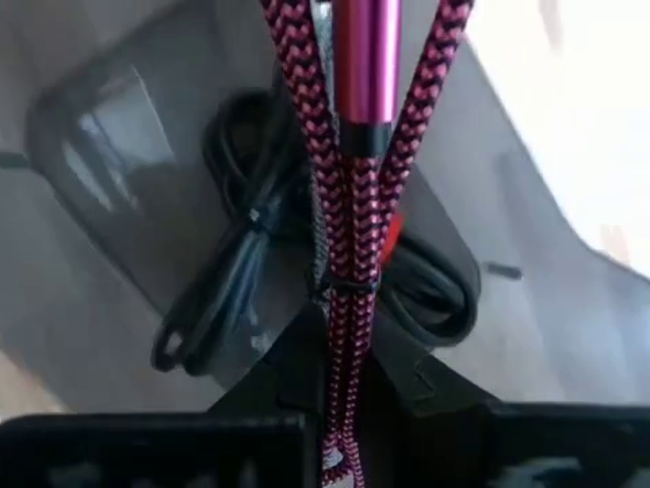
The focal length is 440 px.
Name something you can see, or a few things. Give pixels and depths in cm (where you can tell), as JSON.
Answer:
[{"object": "red-and-black cable", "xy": [335, 161]}, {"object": "black cable", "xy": [243, 258]}, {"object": "bin", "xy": [121, 122], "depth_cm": 15.0}]

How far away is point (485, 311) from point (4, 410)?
20.1 cm

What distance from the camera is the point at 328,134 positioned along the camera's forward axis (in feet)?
0.222

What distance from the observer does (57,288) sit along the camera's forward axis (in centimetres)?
15.1

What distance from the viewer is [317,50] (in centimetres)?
6.2

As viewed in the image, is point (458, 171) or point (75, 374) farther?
point (458, 171)

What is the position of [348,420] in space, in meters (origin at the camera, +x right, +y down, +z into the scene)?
(0.004, 0.034, 0.085)

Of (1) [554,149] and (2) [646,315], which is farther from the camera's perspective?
(2) [646,315]

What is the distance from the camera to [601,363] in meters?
0.233

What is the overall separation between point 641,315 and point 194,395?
0.226 meters

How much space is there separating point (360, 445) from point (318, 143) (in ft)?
0.176

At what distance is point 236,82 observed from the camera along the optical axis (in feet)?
0.526

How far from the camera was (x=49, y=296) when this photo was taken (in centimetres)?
15.0

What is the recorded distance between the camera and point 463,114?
0.191 meters

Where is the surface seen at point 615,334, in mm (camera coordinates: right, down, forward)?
(147, 46, 233)

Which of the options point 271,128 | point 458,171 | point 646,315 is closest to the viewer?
point 271,128

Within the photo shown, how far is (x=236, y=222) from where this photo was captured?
5.74 inches

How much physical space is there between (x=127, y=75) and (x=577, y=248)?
0.212 metres
